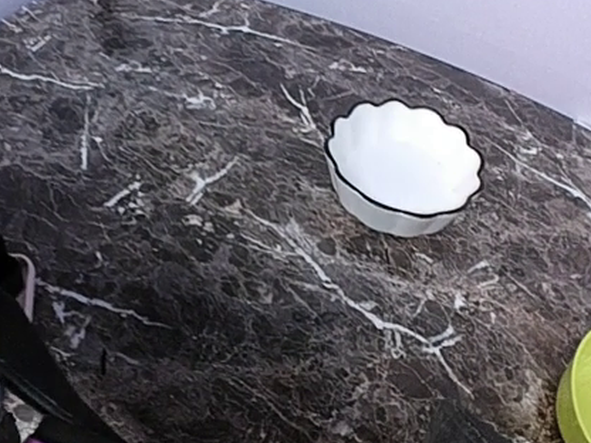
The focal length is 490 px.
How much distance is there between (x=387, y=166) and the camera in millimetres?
439

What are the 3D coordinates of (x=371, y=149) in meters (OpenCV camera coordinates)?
(0.071, -0.066, 0.449)

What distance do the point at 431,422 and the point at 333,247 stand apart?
0.512 feet

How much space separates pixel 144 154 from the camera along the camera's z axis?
438mm

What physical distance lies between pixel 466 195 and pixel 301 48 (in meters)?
0.29

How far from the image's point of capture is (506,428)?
1.000 feet

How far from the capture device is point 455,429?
3.71 inches

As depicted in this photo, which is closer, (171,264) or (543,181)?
(171,264)

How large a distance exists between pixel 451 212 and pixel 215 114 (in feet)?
0.83

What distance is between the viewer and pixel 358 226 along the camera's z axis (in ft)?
1.33

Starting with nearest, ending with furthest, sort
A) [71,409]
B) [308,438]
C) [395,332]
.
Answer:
1. [71,409]
2. [308,438]
3. [395,332]

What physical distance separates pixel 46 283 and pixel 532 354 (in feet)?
1.25

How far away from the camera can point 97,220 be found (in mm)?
384

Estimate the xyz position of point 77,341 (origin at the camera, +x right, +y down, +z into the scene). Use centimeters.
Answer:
(-15.3, 8.8, 31.6)

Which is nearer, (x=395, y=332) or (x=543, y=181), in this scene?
(x=395, y=332)

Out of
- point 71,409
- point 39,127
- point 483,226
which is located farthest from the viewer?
point 39,127

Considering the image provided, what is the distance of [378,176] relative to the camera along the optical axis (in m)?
0.43

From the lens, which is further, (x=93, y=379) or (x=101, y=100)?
(x=101, y=100)

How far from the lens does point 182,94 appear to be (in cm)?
49.7

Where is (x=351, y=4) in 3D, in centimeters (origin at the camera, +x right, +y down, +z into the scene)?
(8.4, -29.5, 62.4)

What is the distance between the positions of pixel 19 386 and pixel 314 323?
0.769 feet

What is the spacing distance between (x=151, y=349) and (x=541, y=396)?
0.945 feet

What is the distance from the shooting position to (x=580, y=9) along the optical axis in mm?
474
